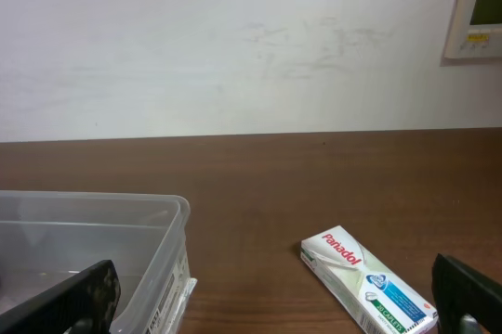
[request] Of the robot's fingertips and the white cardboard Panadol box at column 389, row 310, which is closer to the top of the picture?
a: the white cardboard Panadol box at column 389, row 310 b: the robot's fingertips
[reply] b
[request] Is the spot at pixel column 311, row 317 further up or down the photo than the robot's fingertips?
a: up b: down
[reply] b
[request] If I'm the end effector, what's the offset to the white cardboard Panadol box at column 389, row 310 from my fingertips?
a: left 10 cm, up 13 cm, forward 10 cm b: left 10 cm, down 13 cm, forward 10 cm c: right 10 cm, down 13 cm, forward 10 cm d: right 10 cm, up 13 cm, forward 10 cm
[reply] c
